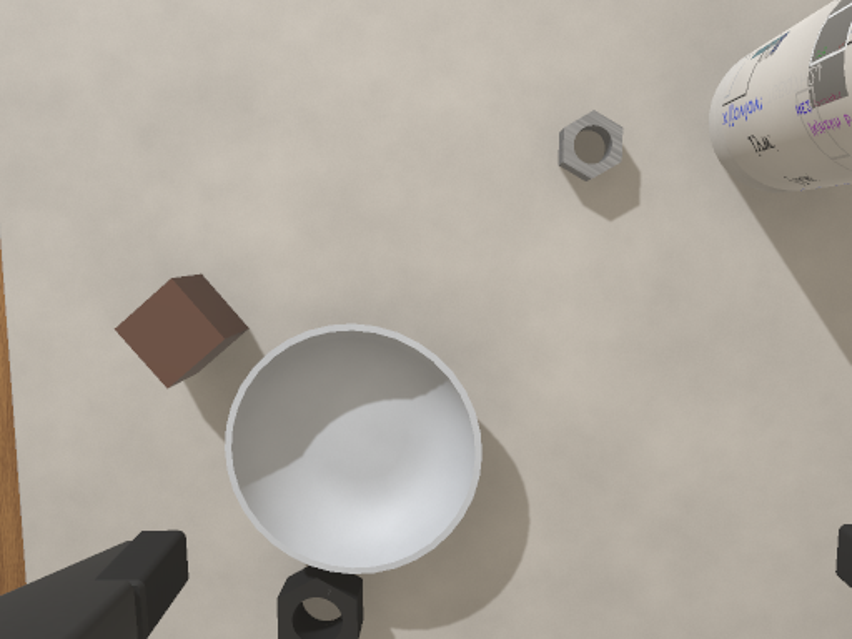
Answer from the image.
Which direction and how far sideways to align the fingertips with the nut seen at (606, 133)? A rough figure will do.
right 0.07 metres
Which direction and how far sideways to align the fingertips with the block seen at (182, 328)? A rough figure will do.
left 0.12 metres
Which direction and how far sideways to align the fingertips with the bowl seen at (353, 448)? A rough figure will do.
left 0.05 metres
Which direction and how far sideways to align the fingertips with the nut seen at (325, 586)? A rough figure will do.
left 0.06 metres
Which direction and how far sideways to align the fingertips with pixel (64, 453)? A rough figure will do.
left 0.20 metres
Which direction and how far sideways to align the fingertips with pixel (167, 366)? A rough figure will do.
left 0.13 metres
